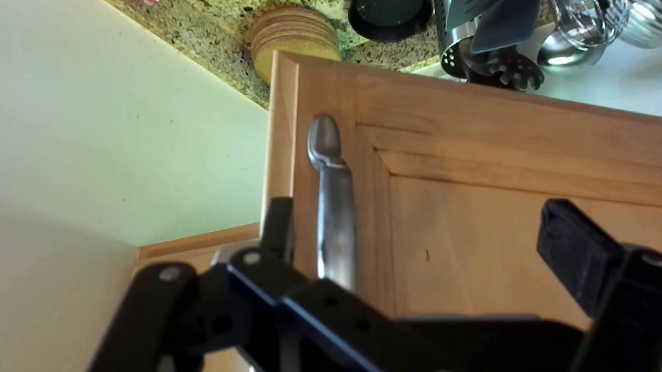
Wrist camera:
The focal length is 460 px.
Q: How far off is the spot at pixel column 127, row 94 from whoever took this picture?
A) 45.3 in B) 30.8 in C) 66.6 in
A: B) 30.8 in
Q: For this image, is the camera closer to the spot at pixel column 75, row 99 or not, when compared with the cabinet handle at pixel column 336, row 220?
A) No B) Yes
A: A) No
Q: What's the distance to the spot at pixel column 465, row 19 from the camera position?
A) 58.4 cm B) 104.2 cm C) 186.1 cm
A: A) 58.4 cm
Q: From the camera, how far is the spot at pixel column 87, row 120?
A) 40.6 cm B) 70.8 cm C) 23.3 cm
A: B) 70.8 cm
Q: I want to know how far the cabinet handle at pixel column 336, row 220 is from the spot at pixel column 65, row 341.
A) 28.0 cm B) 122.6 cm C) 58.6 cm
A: C) 58.6 cm
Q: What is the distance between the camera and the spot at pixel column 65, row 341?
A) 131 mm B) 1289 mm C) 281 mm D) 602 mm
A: D) 602 mm
